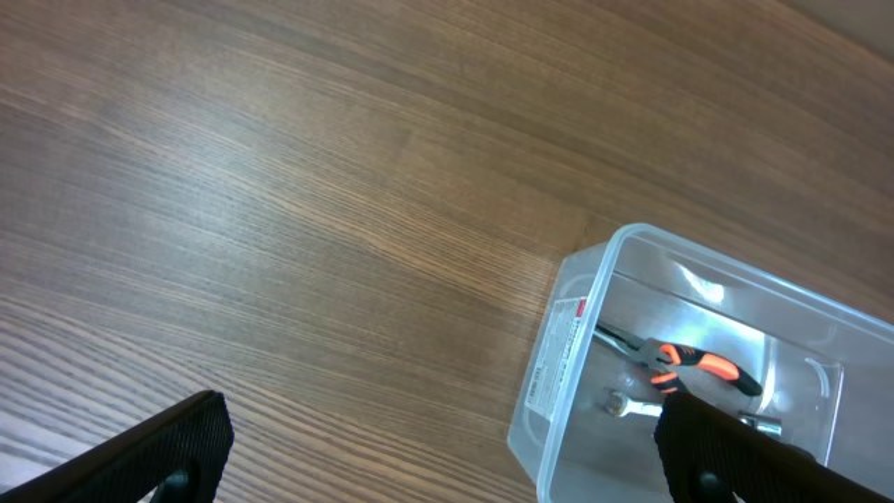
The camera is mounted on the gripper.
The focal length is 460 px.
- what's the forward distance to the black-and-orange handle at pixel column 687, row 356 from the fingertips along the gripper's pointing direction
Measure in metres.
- 0.222 m.
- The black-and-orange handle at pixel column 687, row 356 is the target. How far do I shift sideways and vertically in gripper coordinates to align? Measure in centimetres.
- 19.5 cm to the right, 16.5 cm down.
